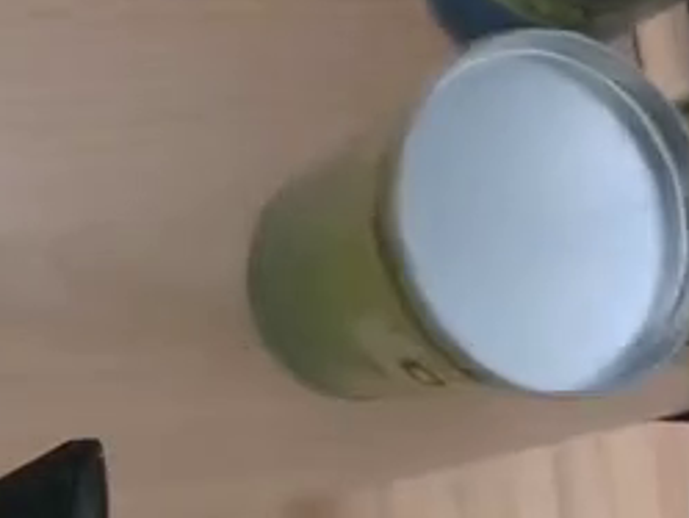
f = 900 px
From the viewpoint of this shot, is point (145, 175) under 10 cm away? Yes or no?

no

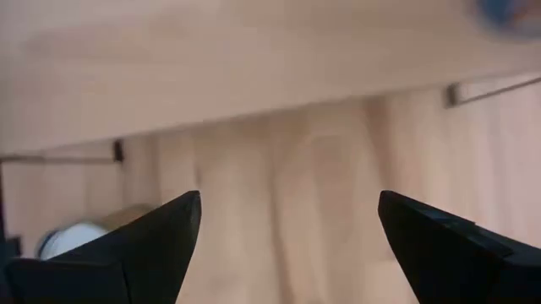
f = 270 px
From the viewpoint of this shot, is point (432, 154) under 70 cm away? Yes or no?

yes

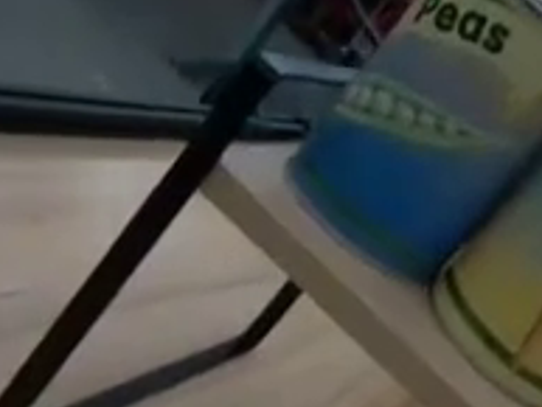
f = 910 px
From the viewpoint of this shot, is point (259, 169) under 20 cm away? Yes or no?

no

